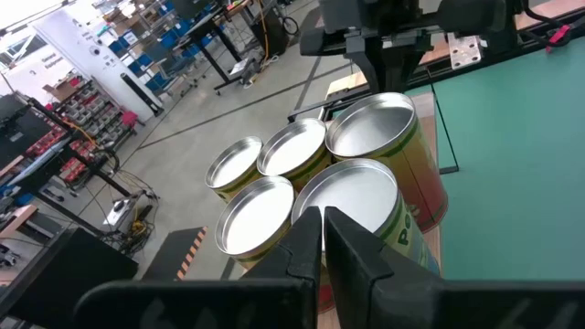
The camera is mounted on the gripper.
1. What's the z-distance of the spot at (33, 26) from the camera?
4.41 metres
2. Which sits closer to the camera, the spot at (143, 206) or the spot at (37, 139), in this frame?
the spot at (37, 139)
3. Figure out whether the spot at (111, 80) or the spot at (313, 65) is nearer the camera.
the spot at (313, 65)
